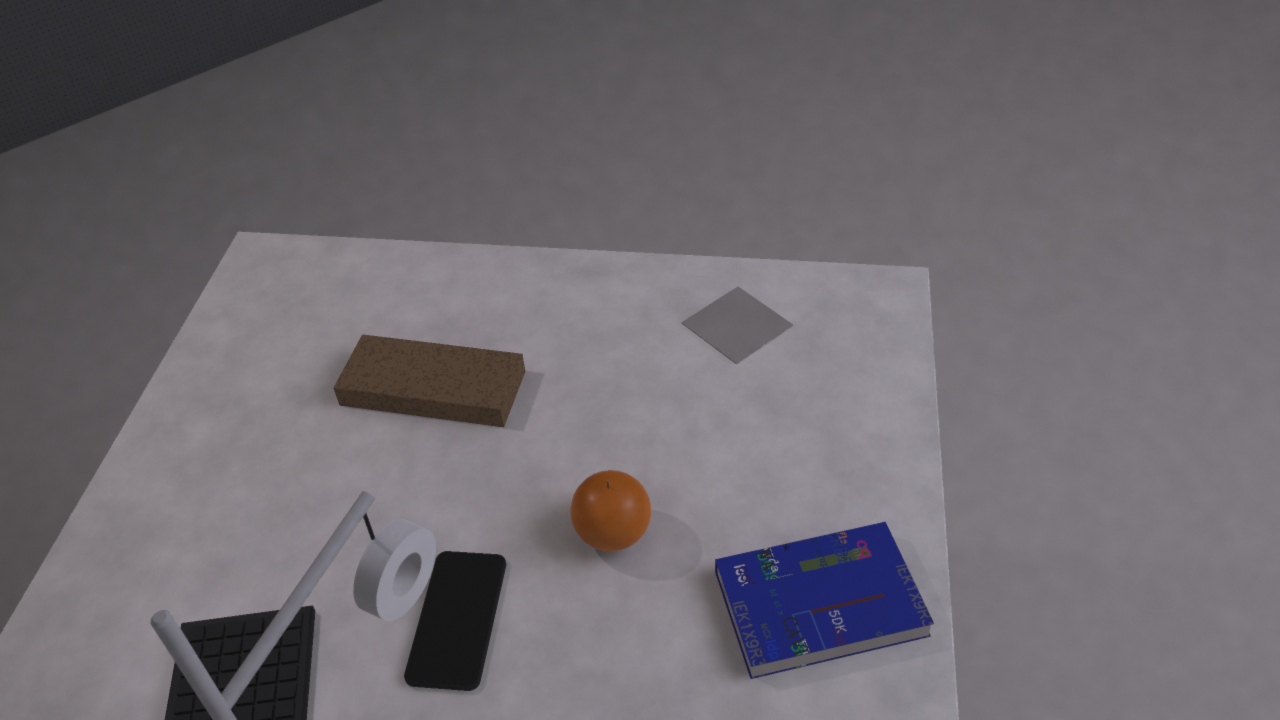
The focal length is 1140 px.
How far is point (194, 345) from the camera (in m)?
1.434
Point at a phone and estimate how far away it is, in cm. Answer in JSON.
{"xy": [456, 621], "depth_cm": 112.8}
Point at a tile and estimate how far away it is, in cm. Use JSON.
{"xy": [737, 324], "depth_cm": 141.5}
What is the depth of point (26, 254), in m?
3.052
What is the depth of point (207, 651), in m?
1.106
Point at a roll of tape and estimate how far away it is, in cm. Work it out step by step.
Position in the image: (394, 569)
Edges: (375, 615), (414, 524)
Apparent span = √((414 - 375)² + (615 - 524)²) = 99 px
Actual span ≈ 6.4 cm
Distance from the camera = focal length · actual span / apparent span = 1140 · 6.4 / 99 = 73.7 cm
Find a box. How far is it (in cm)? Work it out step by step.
Position in the image: (431, 380)
Edges: (343, 369), (517, 391)
Apparent span = √((517 - 343)² + (391 - 369)²) = 175 px
Actual span ≈ 21.1 cm
Distance from the camera = focal length · actual span / apparent span = 1140 · 21.1 / 175 = 137.5 cm
